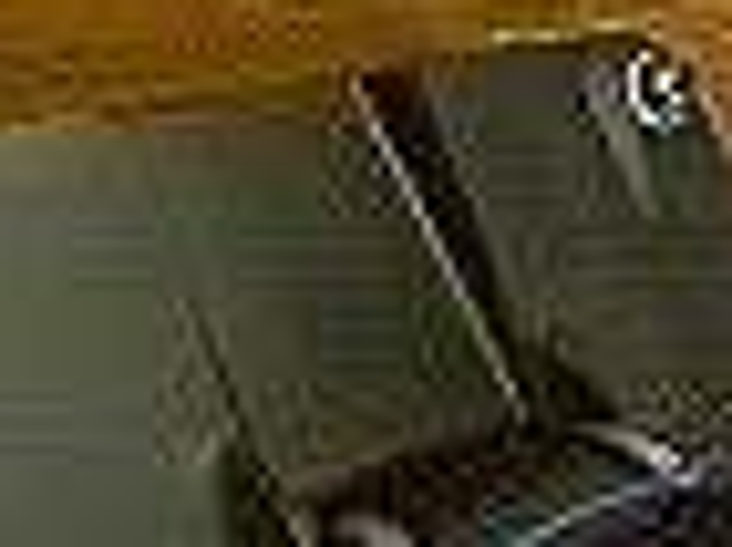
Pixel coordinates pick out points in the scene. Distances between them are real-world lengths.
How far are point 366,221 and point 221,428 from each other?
0.18 metres

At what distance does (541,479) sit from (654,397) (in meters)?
0.18

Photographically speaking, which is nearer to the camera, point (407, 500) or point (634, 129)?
point (407, 500)

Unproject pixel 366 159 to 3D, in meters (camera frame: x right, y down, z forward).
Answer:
(-0.002, -0.073, 0.615)

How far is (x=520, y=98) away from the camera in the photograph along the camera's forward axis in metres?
0.63

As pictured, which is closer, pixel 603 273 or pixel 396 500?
pixel 396 500

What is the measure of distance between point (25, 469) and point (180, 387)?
0.284 ft

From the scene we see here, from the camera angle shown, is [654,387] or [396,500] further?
[654,387]

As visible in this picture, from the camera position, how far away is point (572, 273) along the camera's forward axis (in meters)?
0.61

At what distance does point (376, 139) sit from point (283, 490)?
253 mm

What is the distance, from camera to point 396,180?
24.26 inches

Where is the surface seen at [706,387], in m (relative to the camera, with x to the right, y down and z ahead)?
(0.208, 0.072, 0.633)

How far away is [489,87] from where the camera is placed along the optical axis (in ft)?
2.04

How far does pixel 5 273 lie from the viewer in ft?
1.45

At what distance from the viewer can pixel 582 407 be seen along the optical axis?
22.63 inches

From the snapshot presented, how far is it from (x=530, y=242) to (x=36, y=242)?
0.982 ft

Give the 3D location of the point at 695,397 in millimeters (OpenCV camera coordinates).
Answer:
(200, 77, 626)

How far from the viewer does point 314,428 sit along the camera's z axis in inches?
20.49

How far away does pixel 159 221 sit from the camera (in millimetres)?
488

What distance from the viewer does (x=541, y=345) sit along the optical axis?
0.58m

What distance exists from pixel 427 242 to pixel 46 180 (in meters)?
0.24
